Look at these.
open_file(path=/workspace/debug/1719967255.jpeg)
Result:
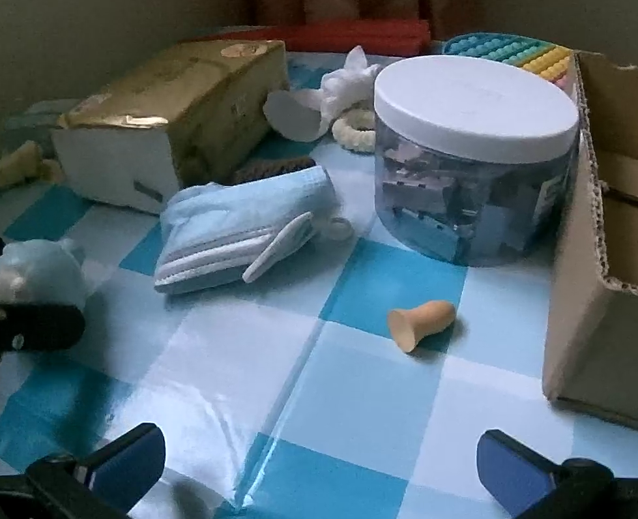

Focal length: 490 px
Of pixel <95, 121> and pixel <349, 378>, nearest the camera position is pixel <349, 378>.
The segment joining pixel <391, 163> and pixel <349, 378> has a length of 10 centimeters.
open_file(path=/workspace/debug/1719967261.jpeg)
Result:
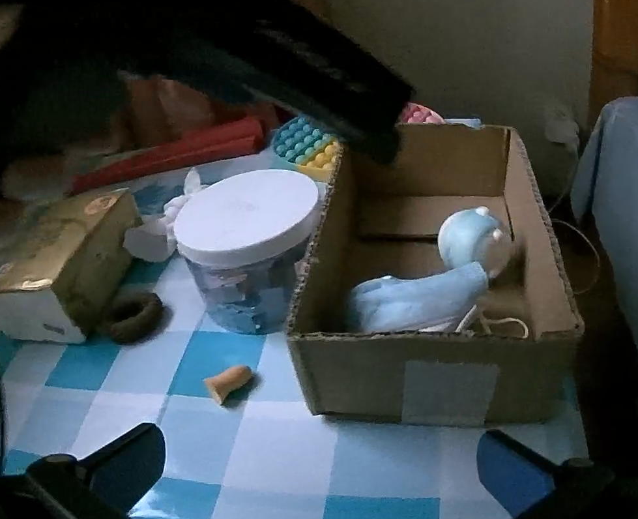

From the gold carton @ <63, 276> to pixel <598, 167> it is 106 centimeters.
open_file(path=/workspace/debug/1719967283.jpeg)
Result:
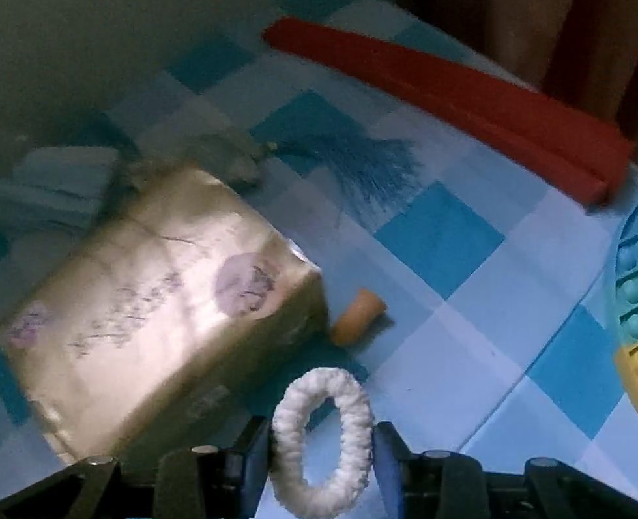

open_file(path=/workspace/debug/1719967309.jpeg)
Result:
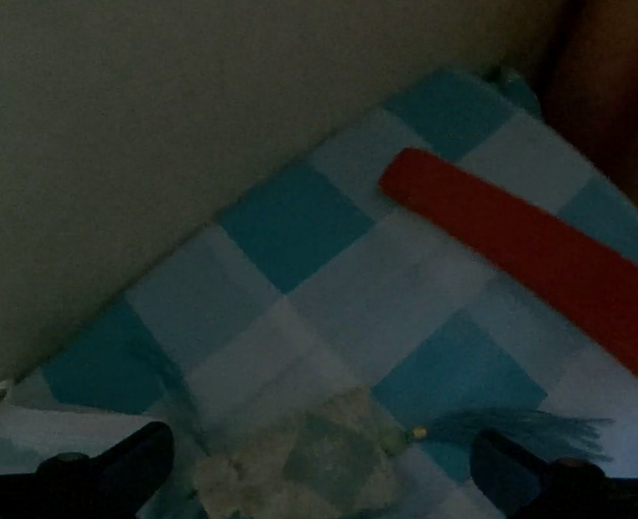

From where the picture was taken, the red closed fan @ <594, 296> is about 20 centimeters away.
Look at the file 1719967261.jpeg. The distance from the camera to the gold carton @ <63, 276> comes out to 31 centimeters.
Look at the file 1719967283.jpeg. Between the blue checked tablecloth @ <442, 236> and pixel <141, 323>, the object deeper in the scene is the blue checked tablecloth @ <442, 236>.
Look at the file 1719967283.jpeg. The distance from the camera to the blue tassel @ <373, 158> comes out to 29 centimeters.
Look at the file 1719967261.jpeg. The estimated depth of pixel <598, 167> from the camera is 95 centimeters.
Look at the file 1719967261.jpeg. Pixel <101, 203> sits 38 centimeters from the camera.
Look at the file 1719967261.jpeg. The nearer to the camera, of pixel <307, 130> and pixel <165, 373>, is pixel <165, 373>.
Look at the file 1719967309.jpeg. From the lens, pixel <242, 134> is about 20 centimeters away.
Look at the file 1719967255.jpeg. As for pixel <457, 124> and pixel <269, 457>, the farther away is pixel <457, 124>.
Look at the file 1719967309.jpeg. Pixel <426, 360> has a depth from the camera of 20 centimeters.
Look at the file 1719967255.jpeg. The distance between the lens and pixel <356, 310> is 20 centimeters.
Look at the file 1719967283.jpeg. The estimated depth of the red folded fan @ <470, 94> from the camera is 30 centimeters.
